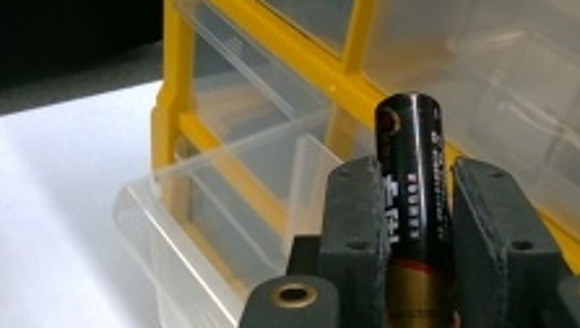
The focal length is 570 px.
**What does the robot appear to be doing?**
It seems to be putting something into, or taking it out of, an open compartment of a storage unit.

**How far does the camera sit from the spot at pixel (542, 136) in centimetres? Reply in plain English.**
Looks like 16.7 cm.

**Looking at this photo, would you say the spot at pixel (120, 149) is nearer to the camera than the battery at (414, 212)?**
No

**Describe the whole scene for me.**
A dark gripper holds a black and gold battery in front of a yellow-framed storage unit with clear plastic drawers. One clear drawer is pulled open, and a white surface lies to the left. The area at the top left is dark.

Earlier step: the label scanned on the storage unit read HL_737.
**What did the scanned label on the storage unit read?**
HL_737

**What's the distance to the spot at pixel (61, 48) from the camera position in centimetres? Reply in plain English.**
Looks like 143.0 cm.

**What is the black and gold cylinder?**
It is a battery.

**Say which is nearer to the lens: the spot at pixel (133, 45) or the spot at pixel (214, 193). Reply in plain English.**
The spot at pixel (214, 193) is in front.

